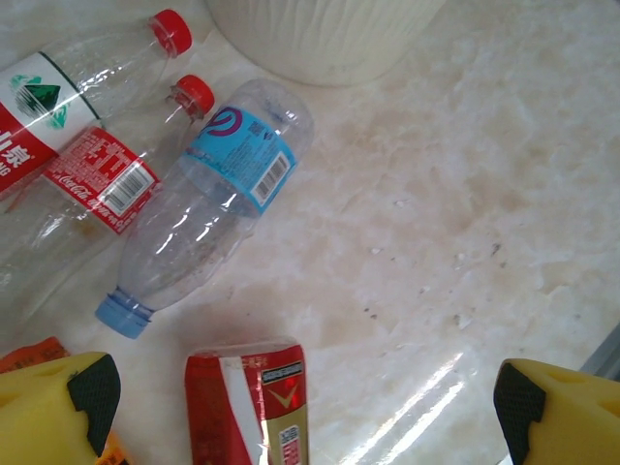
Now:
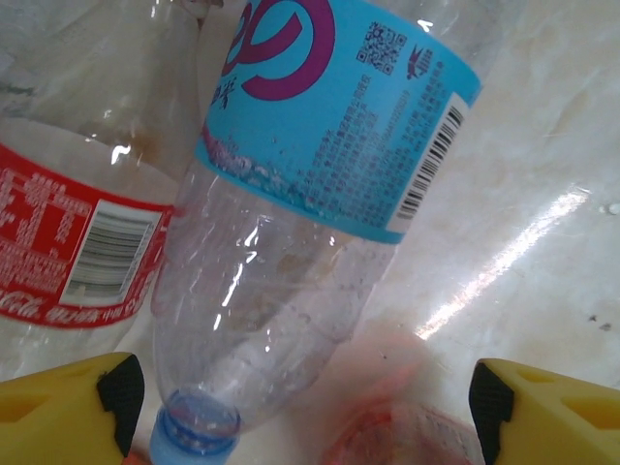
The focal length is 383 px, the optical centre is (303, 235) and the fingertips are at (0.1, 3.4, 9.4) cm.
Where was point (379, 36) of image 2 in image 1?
[255, 125]
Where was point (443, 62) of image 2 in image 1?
[276, 138]
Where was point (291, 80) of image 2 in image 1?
[224, 131]
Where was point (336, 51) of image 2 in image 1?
[241, 126]
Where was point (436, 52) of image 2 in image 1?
[274, 134]
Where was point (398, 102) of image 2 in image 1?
[259, 146]
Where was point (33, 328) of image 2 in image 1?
[77, 205]
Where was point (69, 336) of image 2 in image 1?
[90, 219]
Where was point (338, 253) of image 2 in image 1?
[230, 201]
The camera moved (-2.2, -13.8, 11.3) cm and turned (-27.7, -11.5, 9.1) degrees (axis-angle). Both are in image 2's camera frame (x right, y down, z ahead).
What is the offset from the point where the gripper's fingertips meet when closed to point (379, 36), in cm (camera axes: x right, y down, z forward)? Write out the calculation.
Match in image 1: (255, 125)
Lens distortion: small
With the camera's turn undone = (255, 125) rotated by (27.7, 11.5, -9.1) degrees = (291, -121)
Disparity in y = -121 - 36 = -157 px
Pixels from centre = -121 - 235 = -356 px
Depth = (focal length × move down - pixels from centre × move ahead) / disparity = (383 × (-13.8) - (-356) × 11.3) / (-157) = (-5285.4 - (-4022.8)) / (-157) = -1262.6 / (-157) = 8.0 cm
Right of the camera = (x - centre x) × depth / focal length = (379 - 303) × 8.0 / 383 = 1.6 cm
Down from the camera = (y - centre y) × depth / focal length = (36 - 235) × 8.0 / 383 = -4.2 cm
Offset = (right, down, depth) - fingertips = (1.6, -4.2, 8.0) - (0.1, 3.4, 9.4) = (1.5, -7.6, -1.4) cm
Would closing now pinch that exact spot? no
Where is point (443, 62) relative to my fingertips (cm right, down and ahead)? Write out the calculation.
Match in image 1: (276, 138)
Lens distortion: small
With the camera's turn undone = (276, 138) rotated by (27.7, 11.5, -9.1) degrees = (320, -108)
Disparity in y = -108 - 62 = -170 px
Pixels from centre = -108 - 235 = -343 px
Depth = (focal length × move down - pixels from centre × move ahead) / disparity = (383 × (-13.8) - (-343) × 11.3) / (-170) = (-5285.4 - (-3875.9)) / (-170) = -1409.5 / (-170) = 8.3 cm
Right of the camera = (x - centre x) × depth / focal length = (443 - 303) × 8.3 / 383 = 3.0 cm
Down from the camera = (y - centre y) × depth / focal length = (62 - 235) × 8.3 / 383 = -3.7 cm
Offset = (right, down, depth) - fingertips = (3.0, -3.7, 8.3) - (0.1, 3.4, 9.4) = (2.9, -7.1, -1.1) cm
Would closing now pinch that exact spot? no
